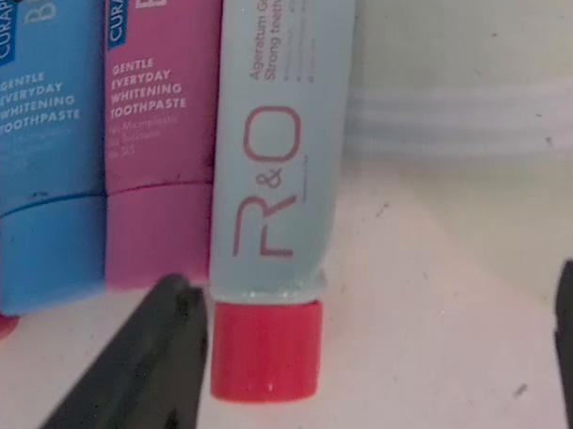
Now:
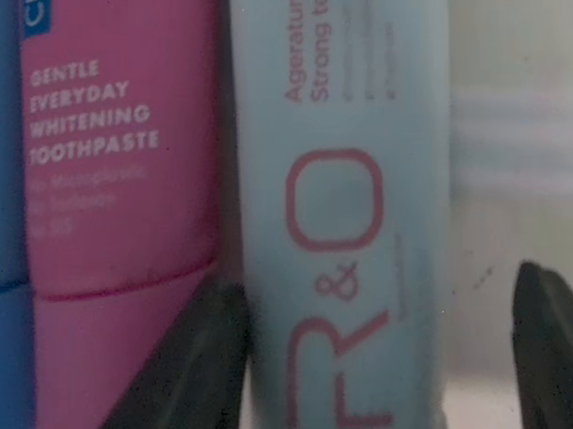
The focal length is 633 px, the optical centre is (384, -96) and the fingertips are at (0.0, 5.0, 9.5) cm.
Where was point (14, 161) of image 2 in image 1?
[100, 118]
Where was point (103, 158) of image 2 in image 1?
[154, 112]
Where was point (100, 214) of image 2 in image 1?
[150, 143]
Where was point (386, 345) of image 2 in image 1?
[293, 214]
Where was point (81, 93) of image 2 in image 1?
[142, 77]
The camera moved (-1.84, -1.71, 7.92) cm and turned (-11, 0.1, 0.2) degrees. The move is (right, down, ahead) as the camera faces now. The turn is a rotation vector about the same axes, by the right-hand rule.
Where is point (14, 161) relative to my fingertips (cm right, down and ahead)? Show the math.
Match in image 1: (100, 118)
Lens distortion: small
Without the rotation = (100, 118) rotated by (11, -0.1, -0.2) degrees = (112, -10)
Shift in y = -10 − 161 = -171 px
Pixels from centre = -10 − (-96) = 86 px
Depth = (focal length × move down − pixels from centre × move ahead) ÷ shift = (633 × (-1.71) − 86 × 7.92) ÷ (-171) = (-1082.43 − 681.12) ÷ (-171) = -1763.55 ÷ (-171) = 10.3 cm
Right of the camera ≈ -6.0 cm
Down from the camera ≈ 3.9 cm
Offset = (right, down, depth) − fingertips = (-6.0, 3.9, 10.3) − (0.0, 5.0, 9.5) = (-6.0, -1.1, 0.8) cm
Between the fingers? no
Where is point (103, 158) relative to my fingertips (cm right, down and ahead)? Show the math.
Match in image 1: (154, 112)
Lens distortion: small
Without the rotation = (154, 112) rotated by (11, -0.1, -0.2) degrees = (163, -15)
Shift in y = -15 − 158 = -173 px
Pixels from centre = -15 − (-96) = 81 px
Depth = (focal length × move down − pixels from centre × move ahead) ÷ shift = (633 × (-1.71) − 81 × 7.92) ÷ (-173) = (-1082.43 − 641.52) ÷ (-173) = -1723.95 ÷ (-173) = 10.0 cm
Right of the camera ≈ -4.4 cm
Down from the camera ≈ 3.7 cm
Offset = (right, down, depth) − fingertips = (-4.4, 3.7, 10.0) − (0.0, 5.0, 9.5) = (-4.4, -1.3, 0.5) cm
Between the fingers? maybe
